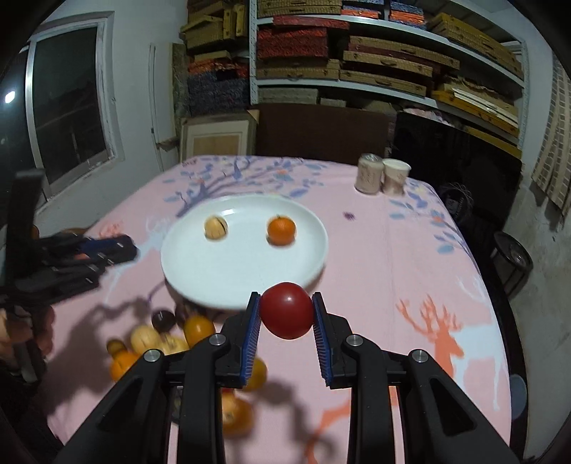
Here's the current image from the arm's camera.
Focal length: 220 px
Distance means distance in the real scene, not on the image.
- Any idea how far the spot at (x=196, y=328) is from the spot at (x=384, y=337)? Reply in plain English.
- Roughly 21.9 centimeters.
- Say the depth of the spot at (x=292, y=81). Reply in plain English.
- It's about 110.4 centimeters away.
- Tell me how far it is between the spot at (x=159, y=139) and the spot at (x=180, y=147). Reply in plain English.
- approx 19.7 centimeters
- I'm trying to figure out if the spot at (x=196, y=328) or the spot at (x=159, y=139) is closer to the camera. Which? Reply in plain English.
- Looks like the spot at (x=196, y=328).
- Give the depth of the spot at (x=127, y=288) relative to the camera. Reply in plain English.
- The camera is 27.8 centimeters from the spot at (x=127, y=288).
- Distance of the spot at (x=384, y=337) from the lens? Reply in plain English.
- About 23.3 centimeters from the camera.
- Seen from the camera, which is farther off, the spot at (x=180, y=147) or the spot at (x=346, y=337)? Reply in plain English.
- The farther one is the spot at (x=180, y=147).
